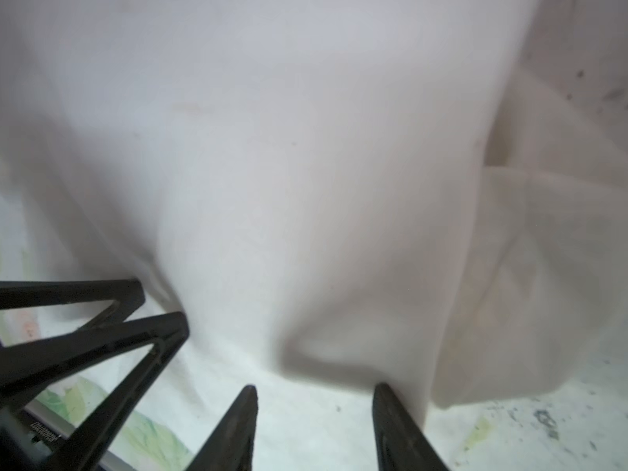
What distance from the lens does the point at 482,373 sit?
10.4 cm

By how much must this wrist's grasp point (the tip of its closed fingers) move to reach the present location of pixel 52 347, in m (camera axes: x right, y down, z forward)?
(-0.093, -0.017, 0.000)

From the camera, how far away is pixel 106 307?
0.137m

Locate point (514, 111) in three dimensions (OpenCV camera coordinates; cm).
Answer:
(6.5, -3.7, 8.6)

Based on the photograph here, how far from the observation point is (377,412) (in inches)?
3.35

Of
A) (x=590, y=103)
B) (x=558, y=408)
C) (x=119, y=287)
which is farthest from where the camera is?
(x=119, y=287)

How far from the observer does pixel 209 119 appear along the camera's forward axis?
8.5 centimetres

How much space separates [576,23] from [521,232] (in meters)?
0.058

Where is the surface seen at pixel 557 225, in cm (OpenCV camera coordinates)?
(8.1, -0.3, 8.7)

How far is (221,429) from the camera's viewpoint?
6.9cm

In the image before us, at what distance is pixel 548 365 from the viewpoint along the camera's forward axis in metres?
0.096

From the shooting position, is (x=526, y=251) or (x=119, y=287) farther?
(x=119, y=287)

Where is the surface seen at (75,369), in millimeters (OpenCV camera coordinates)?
(-87, 46, 95)

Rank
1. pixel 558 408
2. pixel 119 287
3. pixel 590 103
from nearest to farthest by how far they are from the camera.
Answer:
pixel 590 103 < pixel 558 408 < pixel 119 287

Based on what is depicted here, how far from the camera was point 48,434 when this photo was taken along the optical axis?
0.294m

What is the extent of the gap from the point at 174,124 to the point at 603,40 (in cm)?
13.0

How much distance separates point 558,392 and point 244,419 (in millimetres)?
118

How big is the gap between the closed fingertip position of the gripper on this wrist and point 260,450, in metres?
0.096

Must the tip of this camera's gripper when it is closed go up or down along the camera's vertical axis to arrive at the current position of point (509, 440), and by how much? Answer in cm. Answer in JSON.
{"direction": "down", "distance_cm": 2.9}

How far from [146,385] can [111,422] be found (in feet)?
0.053

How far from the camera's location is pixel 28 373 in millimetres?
83

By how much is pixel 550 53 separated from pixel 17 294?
0.217 meters

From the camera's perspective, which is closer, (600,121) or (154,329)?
(600,121)

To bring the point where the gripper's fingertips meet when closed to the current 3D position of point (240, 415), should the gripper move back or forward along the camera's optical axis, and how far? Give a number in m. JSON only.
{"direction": "back", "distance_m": 0.018}

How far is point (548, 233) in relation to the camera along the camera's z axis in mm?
88
